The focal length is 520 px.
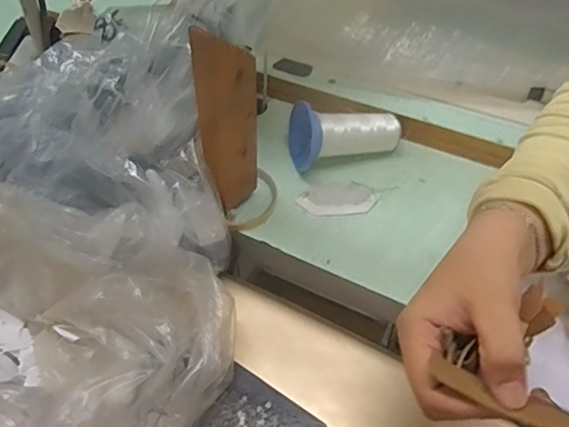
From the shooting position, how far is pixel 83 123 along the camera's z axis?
39.6cm

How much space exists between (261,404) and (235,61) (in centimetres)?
26.9

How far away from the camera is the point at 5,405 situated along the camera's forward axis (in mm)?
362

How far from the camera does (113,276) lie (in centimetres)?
39.8

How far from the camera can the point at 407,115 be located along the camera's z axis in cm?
57.3

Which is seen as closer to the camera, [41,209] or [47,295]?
[41,209]

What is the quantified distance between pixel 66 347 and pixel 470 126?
17.75 inches

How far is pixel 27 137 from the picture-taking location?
1.393 ft

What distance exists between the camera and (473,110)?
58.5 centimetres

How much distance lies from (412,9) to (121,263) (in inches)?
15.89

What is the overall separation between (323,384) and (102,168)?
26.0 centimetres

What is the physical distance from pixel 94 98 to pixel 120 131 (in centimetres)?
3.5

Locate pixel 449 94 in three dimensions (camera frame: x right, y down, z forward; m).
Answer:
(0.184, -0.135, 0.604)

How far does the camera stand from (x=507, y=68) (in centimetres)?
55.5

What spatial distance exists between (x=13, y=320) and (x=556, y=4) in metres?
0.586

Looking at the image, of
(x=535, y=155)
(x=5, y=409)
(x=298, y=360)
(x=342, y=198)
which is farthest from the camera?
(x=342, y=198)

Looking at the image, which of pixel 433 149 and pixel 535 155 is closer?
pixel 535 155

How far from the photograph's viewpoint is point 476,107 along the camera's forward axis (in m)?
0.593

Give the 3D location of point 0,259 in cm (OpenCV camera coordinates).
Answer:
(-24.2, 3.9, 42.0)

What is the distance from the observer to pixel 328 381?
454 millimetres

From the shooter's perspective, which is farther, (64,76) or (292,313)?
(292,313)

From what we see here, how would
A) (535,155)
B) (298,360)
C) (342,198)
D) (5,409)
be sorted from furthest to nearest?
(342,198)
(298,360)
(535,155)
(5,409)

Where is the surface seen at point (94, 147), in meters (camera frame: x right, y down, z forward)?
(-0.155, -0.053, 0.405)
